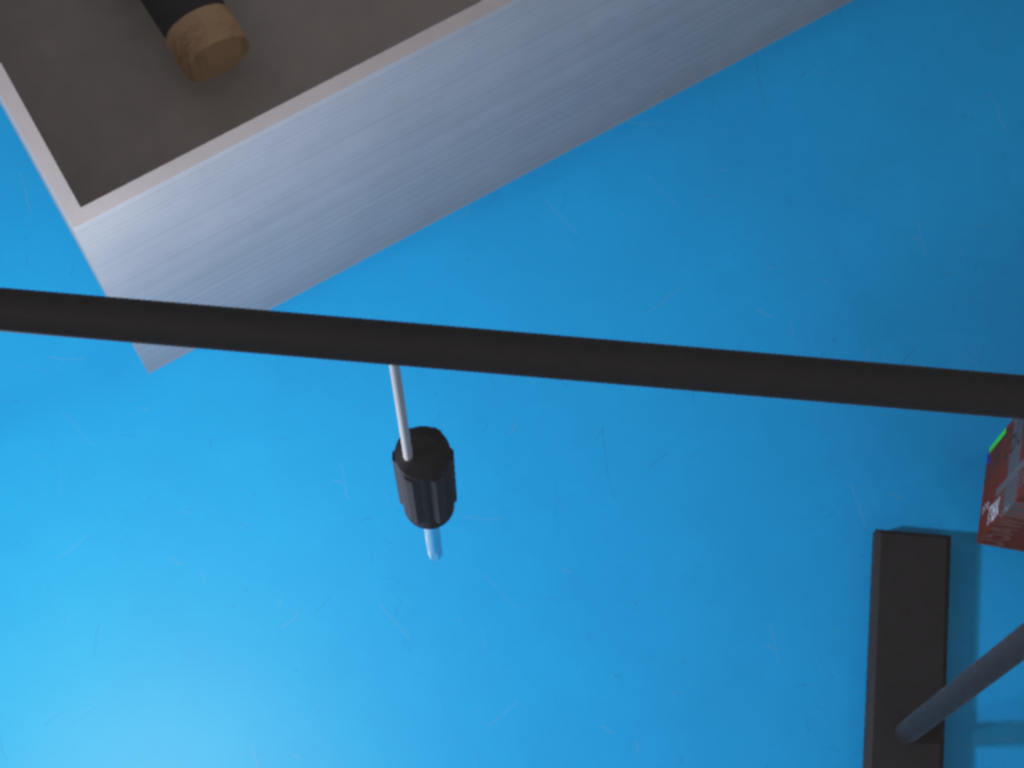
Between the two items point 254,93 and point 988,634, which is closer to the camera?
point 988,634

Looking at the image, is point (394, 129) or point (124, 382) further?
point (124, 382)

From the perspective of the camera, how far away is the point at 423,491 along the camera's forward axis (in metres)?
0.54

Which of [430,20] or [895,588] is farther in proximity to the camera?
[430,20]

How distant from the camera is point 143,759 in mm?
875

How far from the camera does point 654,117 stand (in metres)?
0.95

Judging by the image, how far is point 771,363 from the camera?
437mm

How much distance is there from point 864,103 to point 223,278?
0.29m

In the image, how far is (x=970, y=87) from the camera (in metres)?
0.96

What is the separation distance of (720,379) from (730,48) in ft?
1.73

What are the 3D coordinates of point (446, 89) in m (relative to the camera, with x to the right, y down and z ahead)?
(-0.024, -0.108, 0.821)

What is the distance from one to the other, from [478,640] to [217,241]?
0.19m

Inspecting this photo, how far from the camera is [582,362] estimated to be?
0.44m

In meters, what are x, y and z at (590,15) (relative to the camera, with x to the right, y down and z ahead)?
(0.029, -0.136, 0.830)

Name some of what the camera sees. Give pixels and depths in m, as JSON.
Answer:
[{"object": "screwdriver", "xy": [427, 483], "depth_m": 0.531}]

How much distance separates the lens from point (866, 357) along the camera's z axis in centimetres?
92.4

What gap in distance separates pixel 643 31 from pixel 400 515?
0.706 feet

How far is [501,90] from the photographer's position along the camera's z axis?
0.85 metres
